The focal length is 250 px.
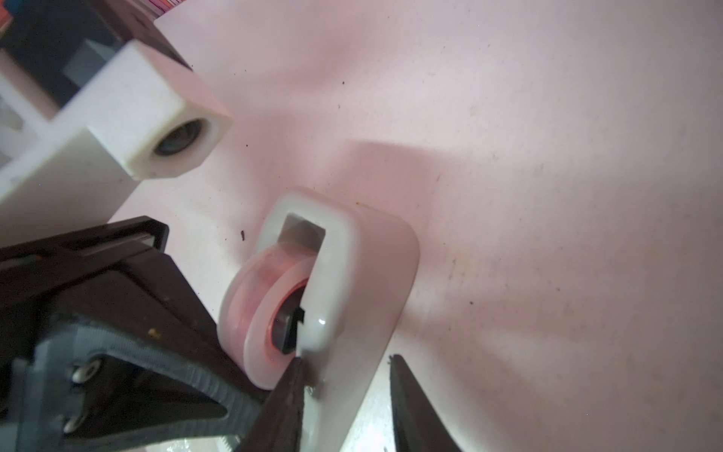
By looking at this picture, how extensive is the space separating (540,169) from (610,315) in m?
0.05

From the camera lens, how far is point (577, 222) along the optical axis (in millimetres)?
94

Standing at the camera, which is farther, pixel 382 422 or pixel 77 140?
pixel 382 422

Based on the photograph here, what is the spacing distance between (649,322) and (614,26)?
0.340ft

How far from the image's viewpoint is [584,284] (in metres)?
0.09

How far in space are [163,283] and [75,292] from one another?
0.03m

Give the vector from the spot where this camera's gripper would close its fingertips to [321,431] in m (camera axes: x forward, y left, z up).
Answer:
(0.009, 0.013, -0.028)

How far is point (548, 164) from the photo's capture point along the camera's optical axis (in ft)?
0.33

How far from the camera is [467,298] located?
0.360ft

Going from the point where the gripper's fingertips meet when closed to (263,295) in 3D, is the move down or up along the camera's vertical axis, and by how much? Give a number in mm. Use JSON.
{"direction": "up", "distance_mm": 26}

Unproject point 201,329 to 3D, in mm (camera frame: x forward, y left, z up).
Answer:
(112, 66, -42)

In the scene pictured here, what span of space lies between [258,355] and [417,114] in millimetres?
133

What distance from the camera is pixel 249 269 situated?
10.7cm

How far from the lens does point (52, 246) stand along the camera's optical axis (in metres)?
0.10

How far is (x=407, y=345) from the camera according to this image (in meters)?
0.12

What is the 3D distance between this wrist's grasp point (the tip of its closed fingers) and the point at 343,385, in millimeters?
17

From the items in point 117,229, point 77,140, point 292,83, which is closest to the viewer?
point 77,140

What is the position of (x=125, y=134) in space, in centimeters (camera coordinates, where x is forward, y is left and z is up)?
(7.4, 6.6, 2.5)

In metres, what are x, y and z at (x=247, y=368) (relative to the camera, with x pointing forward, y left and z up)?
(0.097, 0.040, -0.051)

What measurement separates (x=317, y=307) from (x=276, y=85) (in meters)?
0.20

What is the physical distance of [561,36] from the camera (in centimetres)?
10.9

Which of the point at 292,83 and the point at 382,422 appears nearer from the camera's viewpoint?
the point at 382,422

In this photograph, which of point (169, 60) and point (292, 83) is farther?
point (292, 83)

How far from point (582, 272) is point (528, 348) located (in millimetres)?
32

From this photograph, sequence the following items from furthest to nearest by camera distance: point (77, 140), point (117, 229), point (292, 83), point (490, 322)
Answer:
point (292, 83), point (117, 229), point (490, 322), point (77, 140)

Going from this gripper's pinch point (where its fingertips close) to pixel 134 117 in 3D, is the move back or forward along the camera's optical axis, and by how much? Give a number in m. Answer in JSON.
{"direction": "back", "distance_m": 0.021}

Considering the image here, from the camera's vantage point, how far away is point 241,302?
0.10 m
